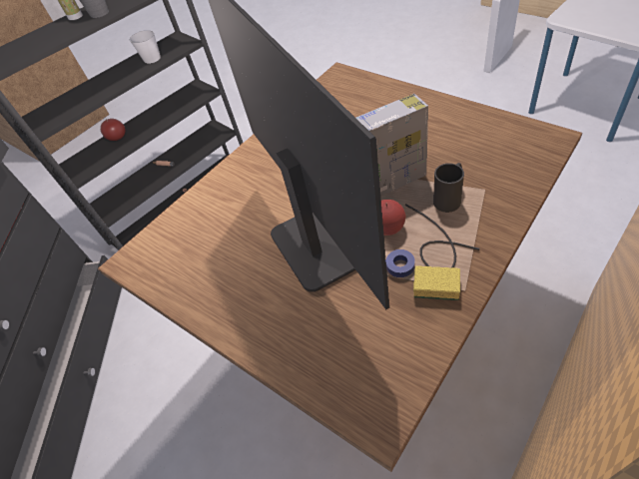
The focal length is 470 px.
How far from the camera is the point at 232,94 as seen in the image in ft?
8.89

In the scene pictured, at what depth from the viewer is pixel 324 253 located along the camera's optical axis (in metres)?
1.08

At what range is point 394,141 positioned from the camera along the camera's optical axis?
1.07 metres

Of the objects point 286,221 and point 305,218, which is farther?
point 286,221

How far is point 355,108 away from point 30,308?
1.16 metres

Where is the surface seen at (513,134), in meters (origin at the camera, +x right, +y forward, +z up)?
(0.530, 1.250, 0.288)

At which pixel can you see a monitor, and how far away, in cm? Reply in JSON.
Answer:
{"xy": [310, 159], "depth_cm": 80.1}

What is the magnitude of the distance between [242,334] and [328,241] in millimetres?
284

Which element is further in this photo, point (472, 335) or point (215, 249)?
point (472, 335)

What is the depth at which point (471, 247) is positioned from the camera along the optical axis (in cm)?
103.0

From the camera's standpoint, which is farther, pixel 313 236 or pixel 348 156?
pixel 313 236

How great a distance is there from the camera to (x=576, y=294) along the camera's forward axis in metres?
1.60

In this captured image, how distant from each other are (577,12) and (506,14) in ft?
1.62

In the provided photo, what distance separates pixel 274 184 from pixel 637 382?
1024mm

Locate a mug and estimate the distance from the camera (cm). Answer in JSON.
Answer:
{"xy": [448, 192], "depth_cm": 105.7}

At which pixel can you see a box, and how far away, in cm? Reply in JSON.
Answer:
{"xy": [399, 141], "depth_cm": 107.3}

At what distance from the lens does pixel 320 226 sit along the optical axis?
1.13 m

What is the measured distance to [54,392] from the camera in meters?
1.69

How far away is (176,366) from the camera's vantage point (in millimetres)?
1685

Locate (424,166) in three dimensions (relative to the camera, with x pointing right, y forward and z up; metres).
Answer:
(0.266, 1.171, 0.185)
